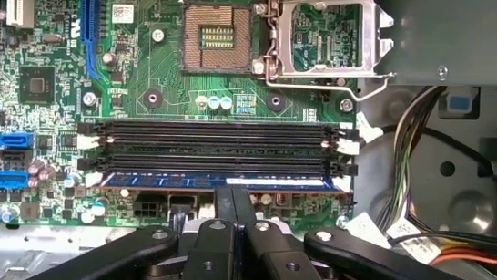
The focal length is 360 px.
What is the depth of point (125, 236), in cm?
10.5
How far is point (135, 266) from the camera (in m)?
0.10
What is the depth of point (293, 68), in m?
0.21
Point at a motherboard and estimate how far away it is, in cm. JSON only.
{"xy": [117, 98], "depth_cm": 22.1}
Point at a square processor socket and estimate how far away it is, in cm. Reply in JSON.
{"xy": [217, 43], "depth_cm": 22.0}
